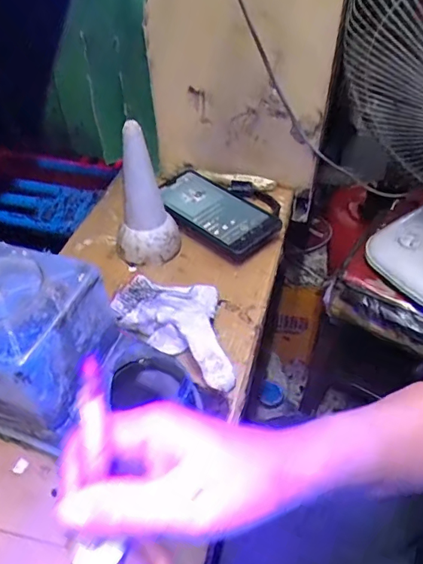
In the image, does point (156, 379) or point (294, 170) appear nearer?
point (156, 379)

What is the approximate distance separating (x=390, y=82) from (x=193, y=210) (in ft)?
0.867

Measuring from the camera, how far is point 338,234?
1049 mm

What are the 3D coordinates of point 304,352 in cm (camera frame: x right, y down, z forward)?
(21.9, 16.5, 112.1)

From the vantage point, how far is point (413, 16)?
438 mm

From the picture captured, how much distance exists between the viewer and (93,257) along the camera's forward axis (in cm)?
51.5

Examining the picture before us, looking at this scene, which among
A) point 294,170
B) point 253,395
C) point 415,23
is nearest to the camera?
point 415,23

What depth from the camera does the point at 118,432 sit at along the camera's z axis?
0.227 meters

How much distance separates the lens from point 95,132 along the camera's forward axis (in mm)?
619

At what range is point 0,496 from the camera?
345 mm

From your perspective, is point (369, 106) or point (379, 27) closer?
point (379, 27)

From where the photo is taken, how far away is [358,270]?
755 millimetres

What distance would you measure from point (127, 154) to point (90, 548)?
334mm

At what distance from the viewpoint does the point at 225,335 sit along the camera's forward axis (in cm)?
43.9

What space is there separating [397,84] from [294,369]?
2.534ft

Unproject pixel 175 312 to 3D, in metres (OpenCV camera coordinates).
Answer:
(-0.032, 0.027, 0.431)

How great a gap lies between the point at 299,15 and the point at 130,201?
244mm

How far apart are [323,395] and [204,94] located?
0.829m

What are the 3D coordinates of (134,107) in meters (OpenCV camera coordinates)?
(-0.092, -0.207, 0.566)

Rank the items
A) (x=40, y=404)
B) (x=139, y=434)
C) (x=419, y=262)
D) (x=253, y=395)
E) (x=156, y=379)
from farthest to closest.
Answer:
(x=253, y=395) > (x=419, y=262) > (x=156, y=379) > (x=40, y=404) > (x=139, y=434)

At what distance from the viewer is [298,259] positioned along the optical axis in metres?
1.018

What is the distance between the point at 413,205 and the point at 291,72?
520 mm

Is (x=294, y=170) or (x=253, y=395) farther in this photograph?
(x=253, y=395)
